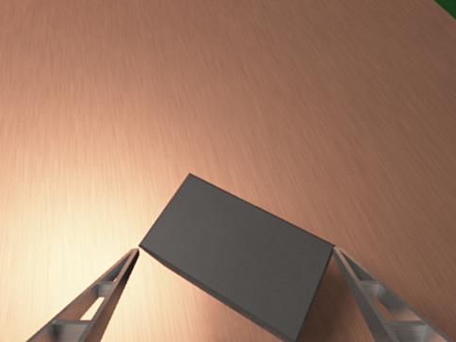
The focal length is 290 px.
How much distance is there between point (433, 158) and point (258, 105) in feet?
0.508

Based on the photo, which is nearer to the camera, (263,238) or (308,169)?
(263,238)

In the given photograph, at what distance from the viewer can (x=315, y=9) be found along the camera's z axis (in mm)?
343

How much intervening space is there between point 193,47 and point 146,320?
0.900ft

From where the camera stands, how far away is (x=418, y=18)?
1.063ft

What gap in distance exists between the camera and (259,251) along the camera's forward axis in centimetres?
15.0

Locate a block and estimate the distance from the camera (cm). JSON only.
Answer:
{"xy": [240, 255], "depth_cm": 14.9}

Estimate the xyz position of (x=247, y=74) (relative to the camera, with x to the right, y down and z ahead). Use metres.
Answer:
(0.020, -0.100, 0.296)

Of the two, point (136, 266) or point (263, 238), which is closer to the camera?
point (263, 238)

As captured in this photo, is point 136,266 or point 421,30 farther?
point 421,30

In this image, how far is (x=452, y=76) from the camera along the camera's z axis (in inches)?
11.00

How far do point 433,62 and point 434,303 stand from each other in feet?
0.766

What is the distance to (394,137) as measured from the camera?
24.9 centimetres

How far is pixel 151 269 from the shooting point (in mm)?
206

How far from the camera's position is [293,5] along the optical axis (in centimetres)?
34.9

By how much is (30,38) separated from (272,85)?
0.301 meters

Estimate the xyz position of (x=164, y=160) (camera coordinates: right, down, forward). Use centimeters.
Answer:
(-5.7, -1.0, 25.1)

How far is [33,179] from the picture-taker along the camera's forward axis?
0.249m
